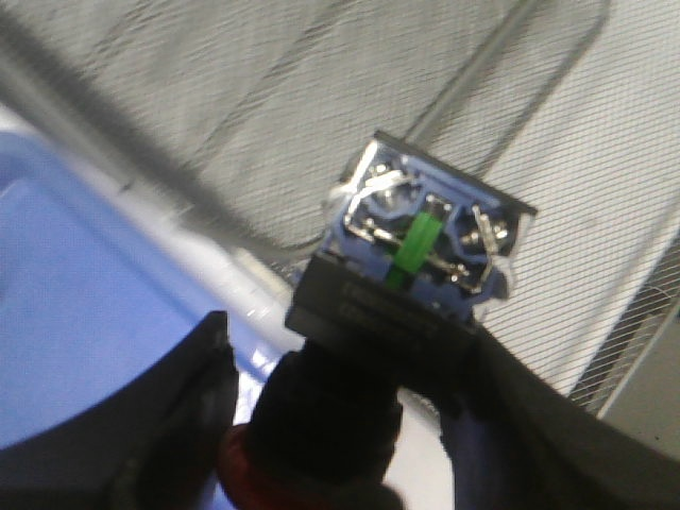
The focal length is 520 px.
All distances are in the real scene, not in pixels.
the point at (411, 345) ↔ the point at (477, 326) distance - 1.7cm
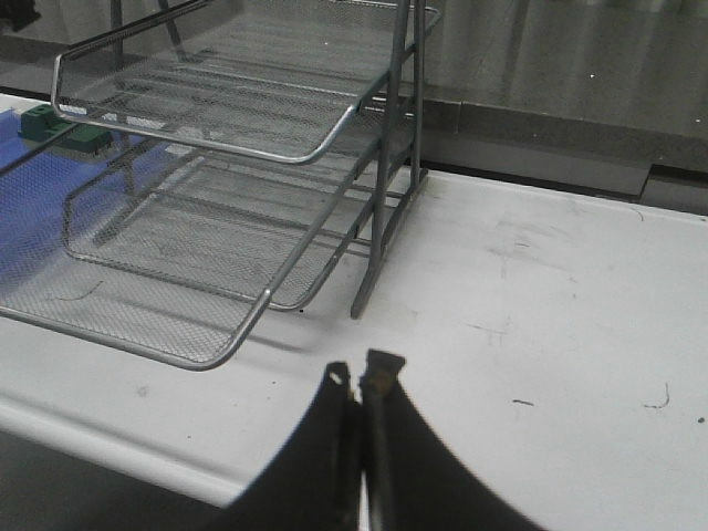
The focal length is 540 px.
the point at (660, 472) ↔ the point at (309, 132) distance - 34.7cm
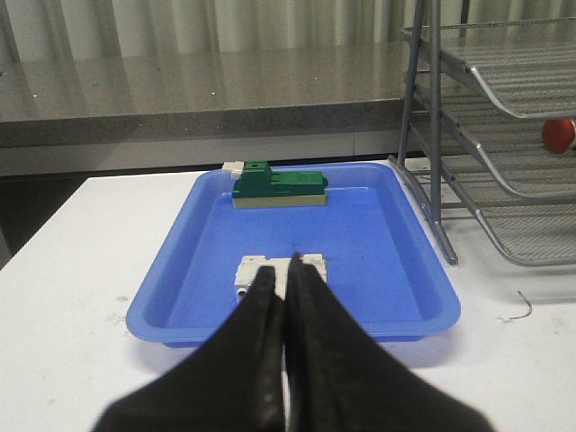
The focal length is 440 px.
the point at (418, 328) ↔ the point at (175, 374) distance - 28.4cm
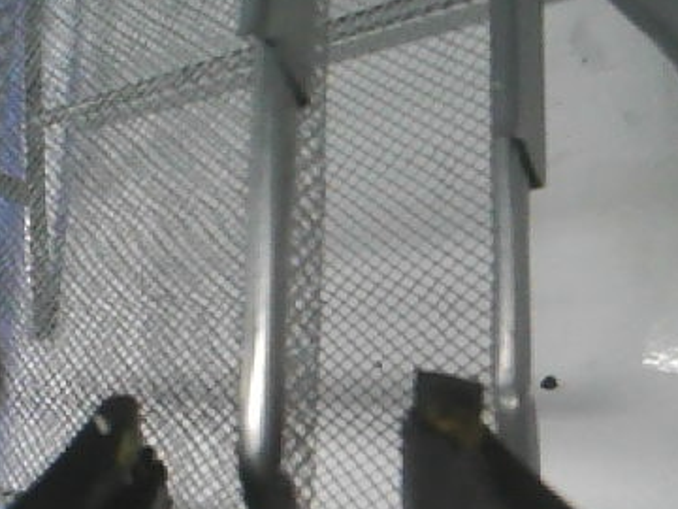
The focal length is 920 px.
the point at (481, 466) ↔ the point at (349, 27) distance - 21.7cm
